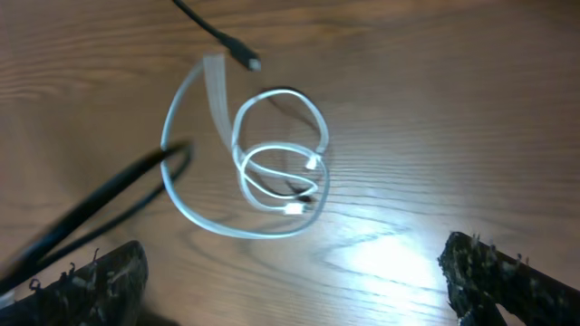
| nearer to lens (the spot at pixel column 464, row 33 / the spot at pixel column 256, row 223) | spot at pixel column 464, row 33 |
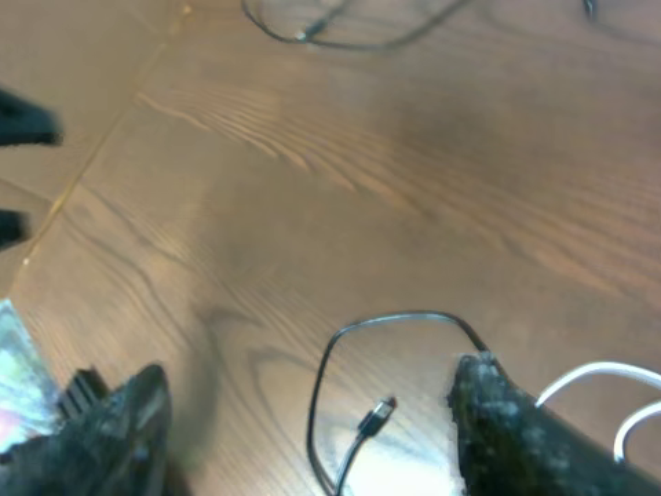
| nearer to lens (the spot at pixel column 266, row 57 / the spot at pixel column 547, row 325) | spot at pixel column 547, row 325 |
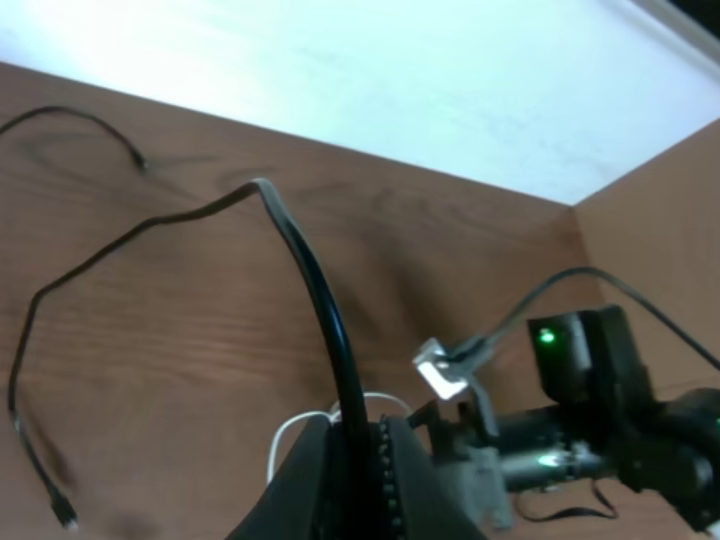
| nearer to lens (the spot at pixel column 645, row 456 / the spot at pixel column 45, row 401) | spot at pixel column 645, row 456 |
